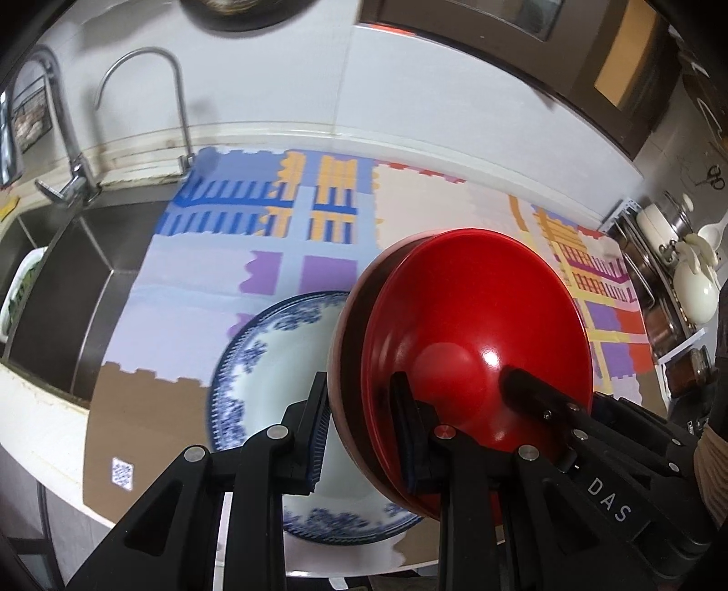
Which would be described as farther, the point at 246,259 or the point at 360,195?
the point at 360,195

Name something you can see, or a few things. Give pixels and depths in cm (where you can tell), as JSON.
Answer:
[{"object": "curved tap", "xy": [179, 83]}, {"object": "steel sink", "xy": [91, 254]}, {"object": "patterned mat", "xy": [204, 296], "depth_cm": 25.3}, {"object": "blue-and-white plate", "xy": [272, 363], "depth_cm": 21.7}, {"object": "rack", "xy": [673, 272]}]

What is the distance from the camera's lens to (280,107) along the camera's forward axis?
342mm

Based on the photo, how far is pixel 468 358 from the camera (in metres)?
0.155

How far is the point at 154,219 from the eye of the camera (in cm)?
31.1

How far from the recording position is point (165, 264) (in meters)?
0.264

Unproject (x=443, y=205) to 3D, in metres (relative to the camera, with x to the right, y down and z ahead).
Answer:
(0.127, -0.160, 0.400)

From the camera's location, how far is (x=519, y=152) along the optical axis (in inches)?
15.86

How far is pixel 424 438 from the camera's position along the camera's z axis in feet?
0.256

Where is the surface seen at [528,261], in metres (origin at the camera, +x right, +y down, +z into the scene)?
(0.087, -0.024, 0.125)

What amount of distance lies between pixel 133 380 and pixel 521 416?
0.312 m

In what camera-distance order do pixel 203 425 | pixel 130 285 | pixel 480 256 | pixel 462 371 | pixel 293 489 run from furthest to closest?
1. pixel 130 285
2. pixel 203 425
3. pixel 462 371
4. pixel 480 256
5. pixel 293 489

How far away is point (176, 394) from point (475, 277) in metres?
0.248

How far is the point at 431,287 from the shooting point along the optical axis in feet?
0.452

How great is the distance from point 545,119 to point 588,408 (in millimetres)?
499

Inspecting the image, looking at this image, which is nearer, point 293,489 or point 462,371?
point 293,489

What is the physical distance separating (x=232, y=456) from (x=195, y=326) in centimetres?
20.5

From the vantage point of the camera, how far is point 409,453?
7.4cm
